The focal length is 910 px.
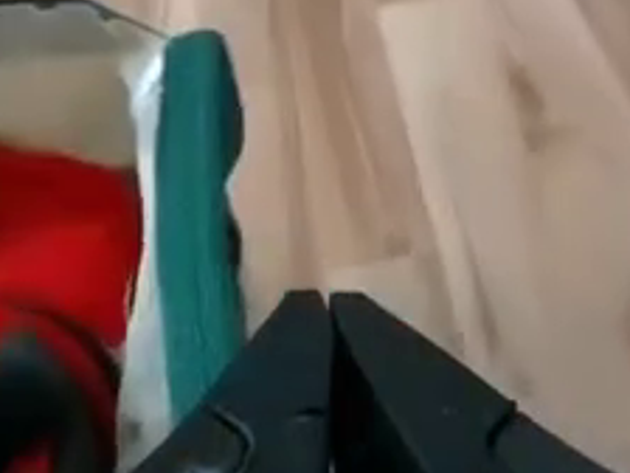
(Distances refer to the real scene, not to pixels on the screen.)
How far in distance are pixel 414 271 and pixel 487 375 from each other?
53 mm

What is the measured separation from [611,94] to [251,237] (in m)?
0.17

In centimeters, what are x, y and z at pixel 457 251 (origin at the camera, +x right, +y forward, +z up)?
(5.6, 37.4, -0.6)

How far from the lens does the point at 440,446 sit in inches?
2.74

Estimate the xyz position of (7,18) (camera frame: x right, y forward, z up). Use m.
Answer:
(-0.097, 0.277, 0.069)

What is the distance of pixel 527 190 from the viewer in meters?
0.39

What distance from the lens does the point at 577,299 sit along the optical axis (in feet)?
1.16

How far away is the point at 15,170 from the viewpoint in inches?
11.09

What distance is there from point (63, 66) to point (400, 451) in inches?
9.23

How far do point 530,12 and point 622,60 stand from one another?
5.3cm

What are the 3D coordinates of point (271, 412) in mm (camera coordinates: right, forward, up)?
(-4, 75, -14)

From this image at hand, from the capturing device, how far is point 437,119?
418 millimetres

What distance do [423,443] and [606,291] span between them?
0.30 meters

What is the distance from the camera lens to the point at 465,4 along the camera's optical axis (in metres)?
0.46

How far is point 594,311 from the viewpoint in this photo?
351 mm

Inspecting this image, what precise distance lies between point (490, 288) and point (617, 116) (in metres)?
0.10

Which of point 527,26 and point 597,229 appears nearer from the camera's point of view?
point 597,229

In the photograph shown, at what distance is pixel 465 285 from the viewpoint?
365mm

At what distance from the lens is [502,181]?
1.284ft
